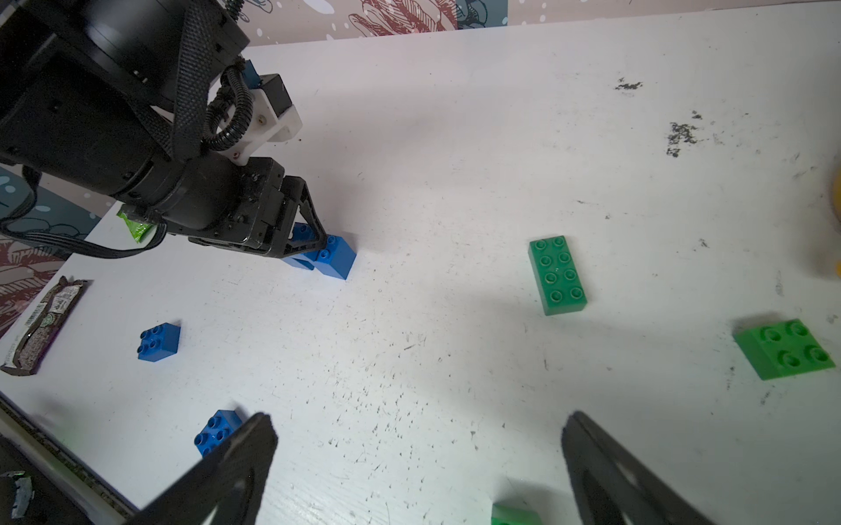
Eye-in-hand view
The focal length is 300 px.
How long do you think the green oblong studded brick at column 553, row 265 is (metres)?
0.066
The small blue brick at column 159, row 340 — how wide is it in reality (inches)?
1.6
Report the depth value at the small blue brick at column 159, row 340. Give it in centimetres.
33.7
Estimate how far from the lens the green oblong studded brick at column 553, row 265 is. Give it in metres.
0.266
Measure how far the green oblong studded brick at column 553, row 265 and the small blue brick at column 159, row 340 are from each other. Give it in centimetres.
43.1
